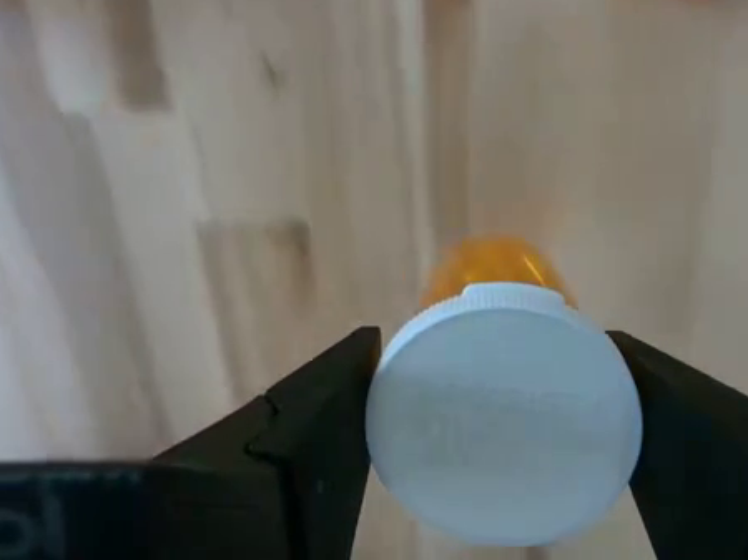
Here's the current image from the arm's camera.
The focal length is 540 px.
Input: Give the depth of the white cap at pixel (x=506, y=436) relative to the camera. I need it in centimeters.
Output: 8.3 cm
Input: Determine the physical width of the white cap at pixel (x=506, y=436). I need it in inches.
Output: 1.7 in
